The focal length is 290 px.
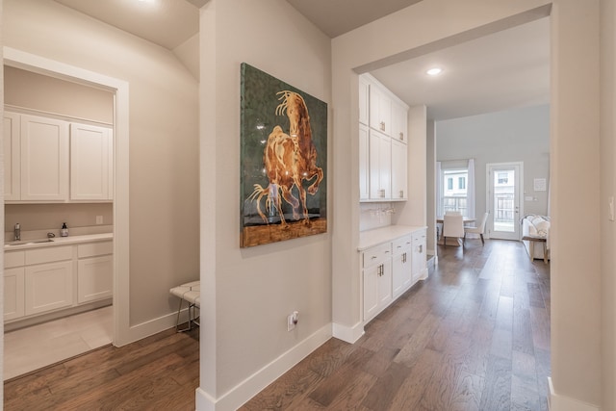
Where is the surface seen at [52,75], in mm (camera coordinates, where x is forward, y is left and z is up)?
(2199, 1954, 994)

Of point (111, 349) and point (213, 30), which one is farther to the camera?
point (111, 349)

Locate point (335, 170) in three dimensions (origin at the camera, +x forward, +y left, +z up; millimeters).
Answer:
(2604, -248, 314)

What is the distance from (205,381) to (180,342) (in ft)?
3.37

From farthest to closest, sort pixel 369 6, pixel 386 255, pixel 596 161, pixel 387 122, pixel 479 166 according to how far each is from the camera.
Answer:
pixel 479 166 > pixel 387 122 > pixel 386 255 > pixel 369 6 > pixel 596 161

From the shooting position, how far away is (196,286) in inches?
109

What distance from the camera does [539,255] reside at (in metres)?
5.70

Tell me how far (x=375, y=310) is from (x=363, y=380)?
1.05m

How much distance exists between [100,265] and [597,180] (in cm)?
448

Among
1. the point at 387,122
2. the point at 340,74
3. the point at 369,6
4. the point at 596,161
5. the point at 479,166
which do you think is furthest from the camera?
the point at 479,166

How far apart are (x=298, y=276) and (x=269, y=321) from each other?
410 millimetres

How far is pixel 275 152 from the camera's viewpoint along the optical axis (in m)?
1.99

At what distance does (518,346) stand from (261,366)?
7.22ft

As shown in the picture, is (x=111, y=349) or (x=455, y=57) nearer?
(x=111, y=349)

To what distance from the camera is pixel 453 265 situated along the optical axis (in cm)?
534

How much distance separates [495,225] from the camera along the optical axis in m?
8.61

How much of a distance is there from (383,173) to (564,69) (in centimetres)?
237

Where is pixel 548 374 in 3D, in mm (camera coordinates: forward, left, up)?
(2082, -1739, -1226)

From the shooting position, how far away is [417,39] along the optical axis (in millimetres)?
2148

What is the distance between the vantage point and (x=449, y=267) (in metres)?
5.21

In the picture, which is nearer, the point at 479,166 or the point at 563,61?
the point at 563,61

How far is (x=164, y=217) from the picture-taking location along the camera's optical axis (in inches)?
111

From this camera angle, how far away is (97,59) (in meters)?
2.39
